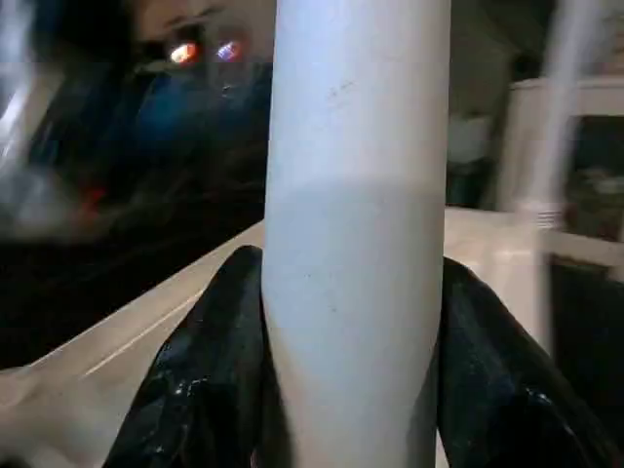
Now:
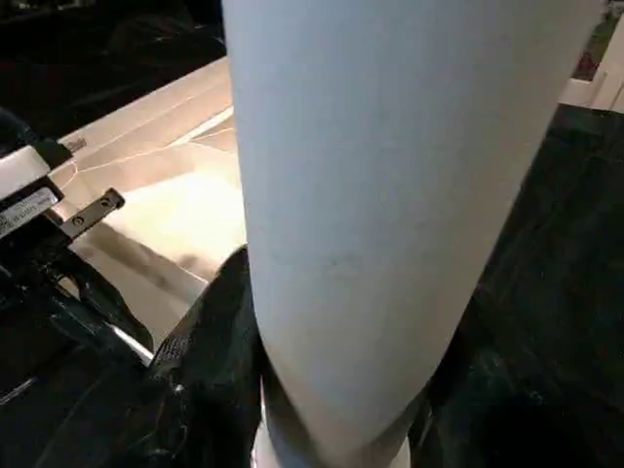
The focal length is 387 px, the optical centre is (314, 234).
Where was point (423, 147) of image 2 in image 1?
out of view
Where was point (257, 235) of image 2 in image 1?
moved
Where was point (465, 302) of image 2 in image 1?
on the gripper
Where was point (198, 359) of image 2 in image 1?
on the gripper
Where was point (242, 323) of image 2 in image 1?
on the gripper
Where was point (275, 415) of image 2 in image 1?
on the gripper
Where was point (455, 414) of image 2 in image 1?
on the gripper
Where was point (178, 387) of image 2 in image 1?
on the gripper
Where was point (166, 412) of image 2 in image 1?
on the gripper
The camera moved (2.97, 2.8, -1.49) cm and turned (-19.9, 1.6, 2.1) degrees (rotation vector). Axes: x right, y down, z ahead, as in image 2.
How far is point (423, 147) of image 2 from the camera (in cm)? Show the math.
In image 1: out of view, so can't triangulate
Depth by eye ≈ 4.3 cm
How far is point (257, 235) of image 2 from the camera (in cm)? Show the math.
In image 1: it moved, so can't triangulate
Depth by eye ≈ 6.0 cm
